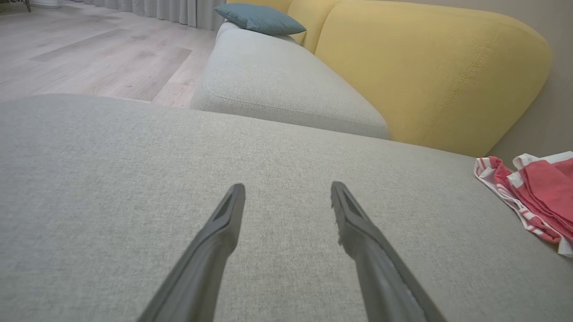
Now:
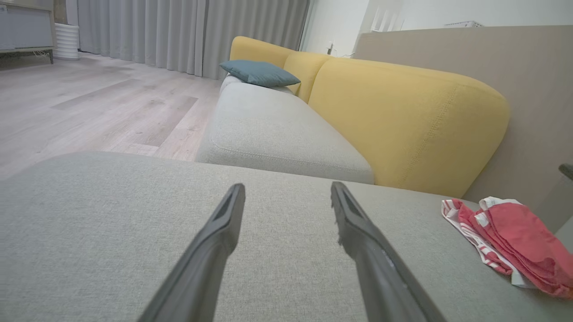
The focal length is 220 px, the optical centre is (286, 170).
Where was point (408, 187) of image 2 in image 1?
[428, 146]
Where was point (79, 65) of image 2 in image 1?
[60, 14]
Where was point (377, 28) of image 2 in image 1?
out of view
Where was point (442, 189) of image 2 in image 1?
[463, 149]
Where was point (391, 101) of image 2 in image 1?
[415, 45]
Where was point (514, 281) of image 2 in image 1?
[560, 251]
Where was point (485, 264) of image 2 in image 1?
[529, 231]
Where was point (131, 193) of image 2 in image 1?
[100, 139]
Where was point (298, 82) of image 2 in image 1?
[303, 30]
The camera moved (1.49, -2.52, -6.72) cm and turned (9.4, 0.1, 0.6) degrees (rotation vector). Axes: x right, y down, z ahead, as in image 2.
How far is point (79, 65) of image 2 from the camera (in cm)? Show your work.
In image 1: (60, 14)
Lens distortion: too large to triangulate
Depth ≈ 221.6 cm
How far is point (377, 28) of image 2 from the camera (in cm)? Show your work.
In image 1: out of view, so can't triangulate
Depth ≈ 162.0 cm
